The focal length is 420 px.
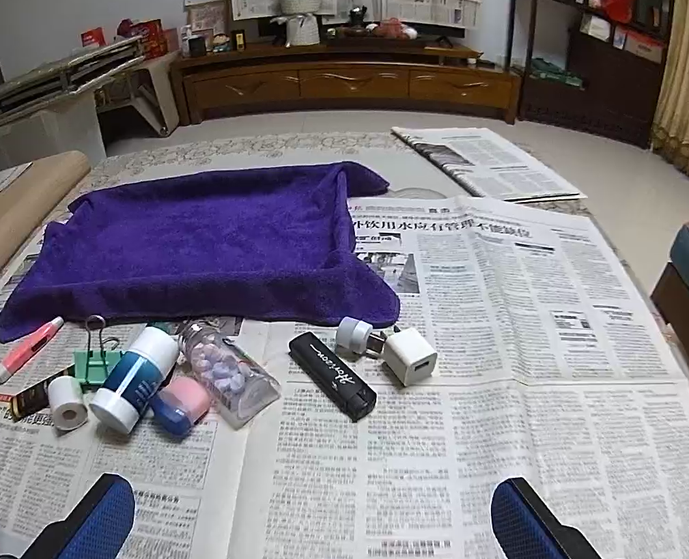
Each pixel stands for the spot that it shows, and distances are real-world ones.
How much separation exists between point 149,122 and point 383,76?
123.6cm

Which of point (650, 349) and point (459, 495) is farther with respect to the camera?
point (650, 349)

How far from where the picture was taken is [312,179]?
481mm

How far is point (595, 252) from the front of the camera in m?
0.430

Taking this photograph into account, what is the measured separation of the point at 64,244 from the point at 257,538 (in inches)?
15.37

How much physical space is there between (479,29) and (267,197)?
7.703 feet

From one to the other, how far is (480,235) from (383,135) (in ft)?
1.062

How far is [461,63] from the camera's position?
80.45 inches

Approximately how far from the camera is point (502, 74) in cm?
197.2

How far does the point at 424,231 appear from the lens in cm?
44.3

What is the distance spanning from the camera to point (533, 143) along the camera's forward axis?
1900mm

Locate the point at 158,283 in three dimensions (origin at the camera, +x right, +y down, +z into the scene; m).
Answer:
(-0.152, -0.001, 0.323)

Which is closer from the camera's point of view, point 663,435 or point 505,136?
point 663,435

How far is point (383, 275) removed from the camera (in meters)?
0.383

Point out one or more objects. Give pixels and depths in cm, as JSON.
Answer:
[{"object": "newspaper-covered table", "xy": [441, 508], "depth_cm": 21.7}, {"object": "black USB stick", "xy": [332, 375], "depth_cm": 28.2}, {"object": "white charger cube", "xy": [410, 358], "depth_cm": 27.6}]

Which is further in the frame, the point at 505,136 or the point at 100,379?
the point at 505,136

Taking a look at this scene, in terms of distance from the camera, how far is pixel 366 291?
339 mm

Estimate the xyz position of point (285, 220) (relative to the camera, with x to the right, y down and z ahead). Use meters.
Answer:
(-0.062, -0.065, 0.448)
